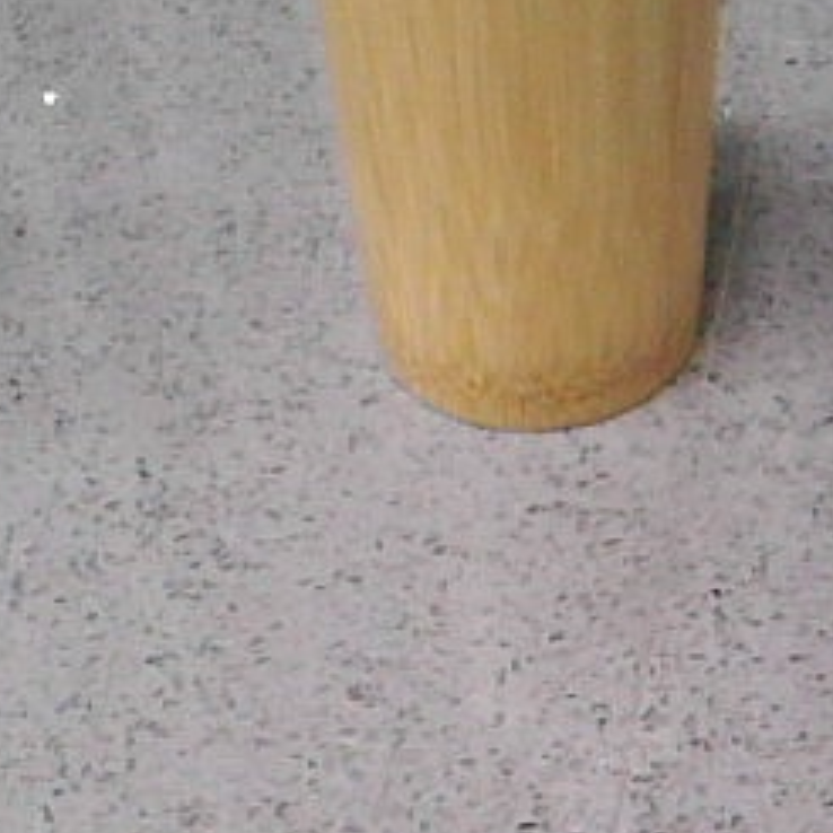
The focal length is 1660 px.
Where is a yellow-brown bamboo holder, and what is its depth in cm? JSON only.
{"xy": [472, 140], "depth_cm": 31.3}
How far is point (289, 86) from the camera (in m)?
0.458
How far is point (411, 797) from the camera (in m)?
0.317
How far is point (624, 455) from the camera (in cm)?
37.2
